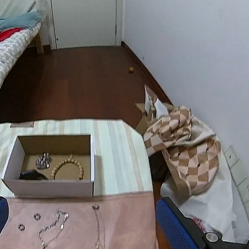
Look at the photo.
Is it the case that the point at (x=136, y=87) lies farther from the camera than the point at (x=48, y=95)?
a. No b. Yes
b
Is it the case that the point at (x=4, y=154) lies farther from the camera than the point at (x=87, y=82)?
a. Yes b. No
b
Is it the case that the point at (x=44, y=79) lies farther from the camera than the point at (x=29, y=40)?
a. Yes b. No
a
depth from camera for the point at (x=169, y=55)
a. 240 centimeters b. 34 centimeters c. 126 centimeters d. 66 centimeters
c
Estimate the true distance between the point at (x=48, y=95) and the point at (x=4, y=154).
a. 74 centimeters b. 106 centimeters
b
